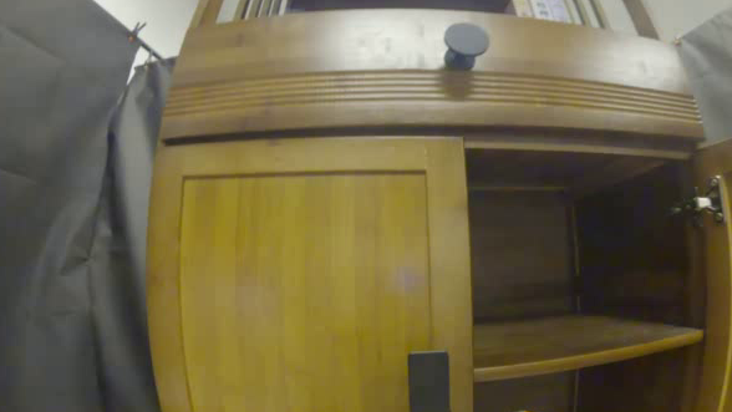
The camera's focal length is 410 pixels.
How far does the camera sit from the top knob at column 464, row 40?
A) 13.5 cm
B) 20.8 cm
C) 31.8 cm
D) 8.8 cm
C)
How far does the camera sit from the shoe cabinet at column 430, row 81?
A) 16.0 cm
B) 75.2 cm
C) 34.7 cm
C)
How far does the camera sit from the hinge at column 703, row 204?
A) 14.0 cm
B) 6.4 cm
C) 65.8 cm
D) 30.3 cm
D)
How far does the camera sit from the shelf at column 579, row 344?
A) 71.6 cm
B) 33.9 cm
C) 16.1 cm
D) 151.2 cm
B)
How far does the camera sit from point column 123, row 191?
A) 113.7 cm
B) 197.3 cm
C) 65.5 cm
A)
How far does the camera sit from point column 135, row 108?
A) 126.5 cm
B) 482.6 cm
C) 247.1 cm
A)
